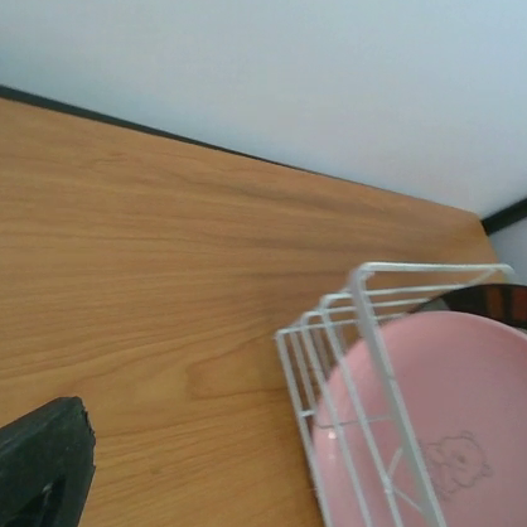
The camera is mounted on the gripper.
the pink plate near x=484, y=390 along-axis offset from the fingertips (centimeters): 18
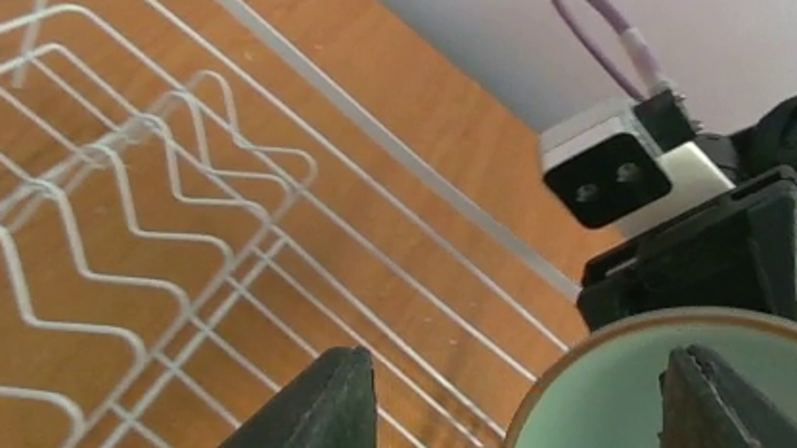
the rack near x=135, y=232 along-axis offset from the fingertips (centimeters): 27
